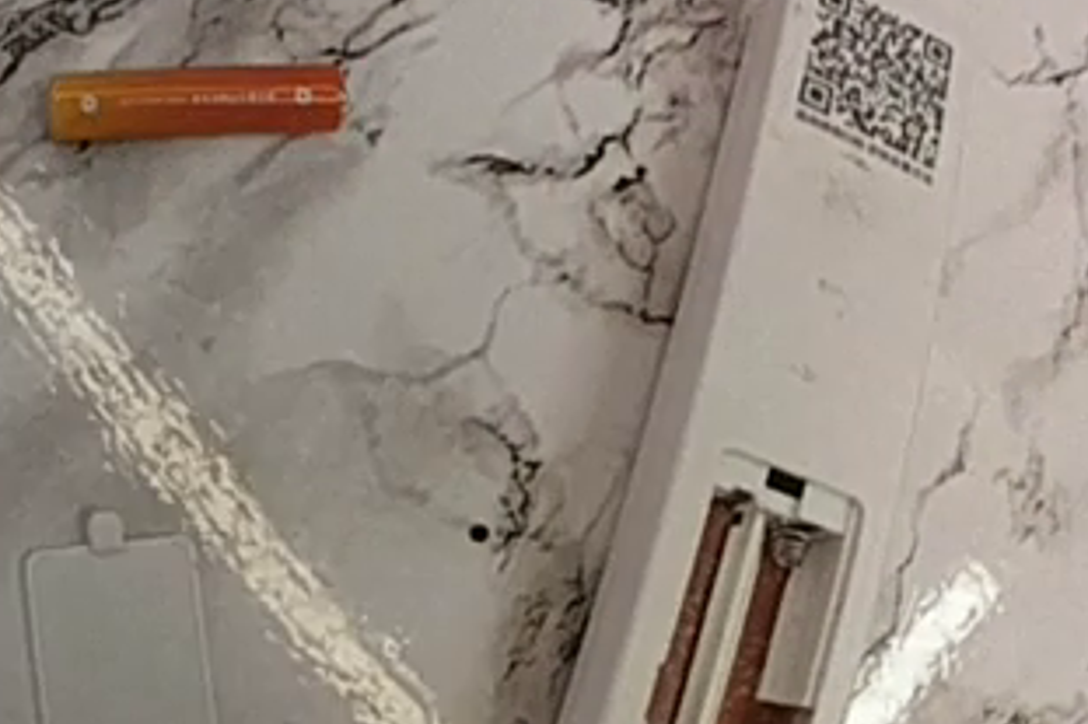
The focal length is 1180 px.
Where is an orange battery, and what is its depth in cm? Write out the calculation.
Location: (127, 99)
Edge pixels: (49, 108), (343, 97)
Size in the image = sqrt((343 - 49)**2 + (108 - 97)**2) = 294 px
Real size ~ 4.3 cm
Distance from the camera = focal length * real size / size in the image = 1180 * 4.3 / 294 = 17.3 cm
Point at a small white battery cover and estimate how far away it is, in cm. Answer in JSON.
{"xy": [120, 641], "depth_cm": 15.7}
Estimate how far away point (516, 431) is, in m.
0.172
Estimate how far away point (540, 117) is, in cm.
18.1
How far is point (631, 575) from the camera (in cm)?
15.6
